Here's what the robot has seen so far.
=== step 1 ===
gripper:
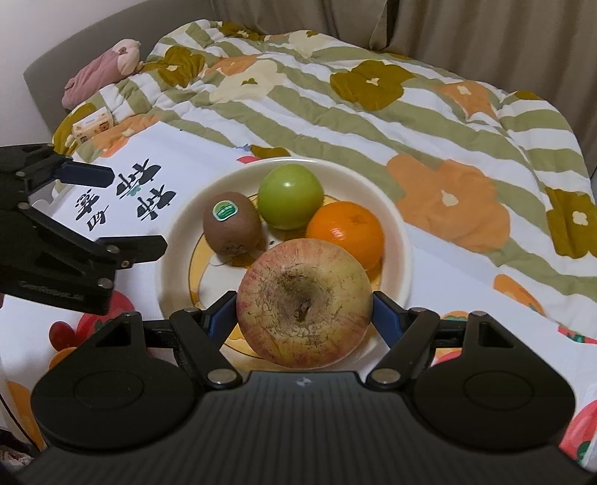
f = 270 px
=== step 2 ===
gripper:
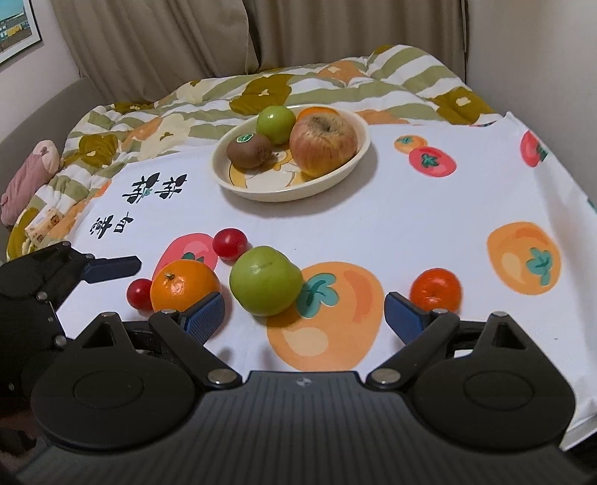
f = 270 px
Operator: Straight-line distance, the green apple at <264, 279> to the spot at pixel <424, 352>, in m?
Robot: 0.137m
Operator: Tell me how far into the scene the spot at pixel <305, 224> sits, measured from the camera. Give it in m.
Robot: 0.274m
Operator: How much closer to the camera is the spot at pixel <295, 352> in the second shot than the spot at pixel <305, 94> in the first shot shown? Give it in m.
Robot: 0.556m
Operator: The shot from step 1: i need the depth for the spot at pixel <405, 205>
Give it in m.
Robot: 0.488m
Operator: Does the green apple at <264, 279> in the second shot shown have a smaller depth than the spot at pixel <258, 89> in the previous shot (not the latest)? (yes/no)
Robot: yes
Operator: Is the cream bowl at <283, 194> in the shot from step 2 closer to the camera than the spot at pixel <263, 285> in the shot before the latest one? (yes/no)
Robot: no
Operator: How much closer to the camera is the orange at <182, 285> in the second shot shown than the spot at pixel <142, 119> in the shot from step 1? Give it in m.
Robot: 0.612m
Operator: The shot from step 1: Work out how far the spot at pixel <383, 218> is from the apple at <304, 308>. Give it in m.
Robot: 0.136m
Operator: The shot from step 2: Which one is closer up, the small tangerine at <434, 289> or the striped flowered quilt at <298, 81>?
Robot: the small tangerine
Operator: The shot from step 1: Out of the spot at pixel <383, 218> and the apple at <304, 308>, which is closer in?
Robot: the apple at <304, 308>
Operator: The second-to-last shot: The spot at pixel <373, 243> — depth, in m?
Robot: 0.192m
